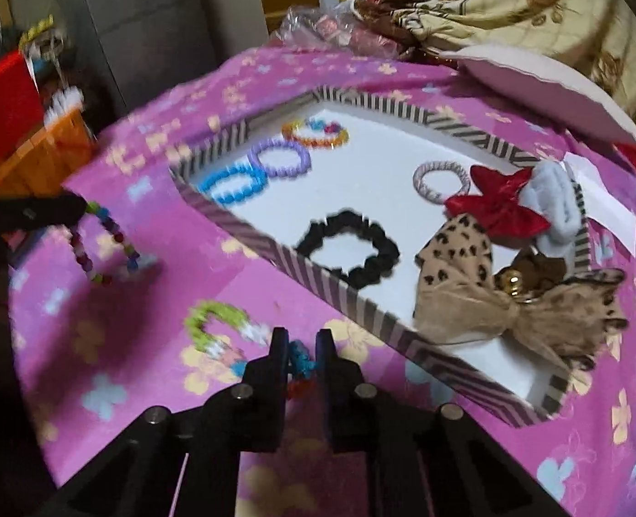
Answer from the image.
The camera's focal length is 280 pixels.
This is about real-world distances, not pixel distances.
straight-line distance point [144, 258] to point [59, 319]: 11.5 cm
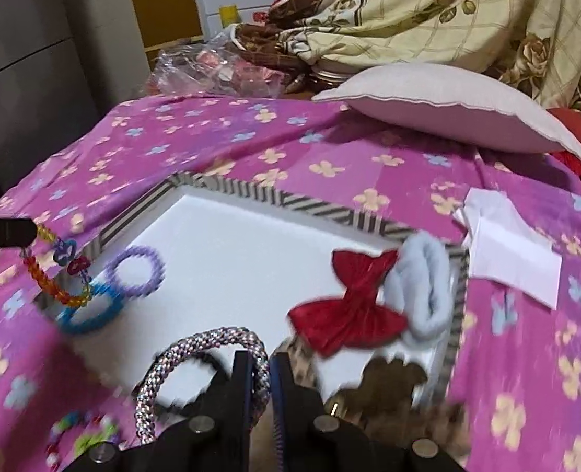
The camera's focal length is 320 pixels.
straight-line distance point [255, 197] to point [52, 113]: 126.9 cm
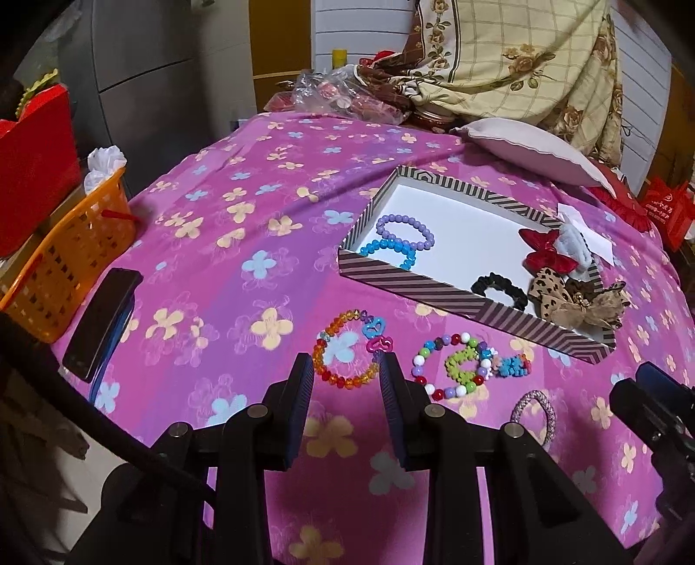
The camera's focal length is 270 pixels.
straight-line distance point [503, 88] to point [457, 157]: 54.4 cm
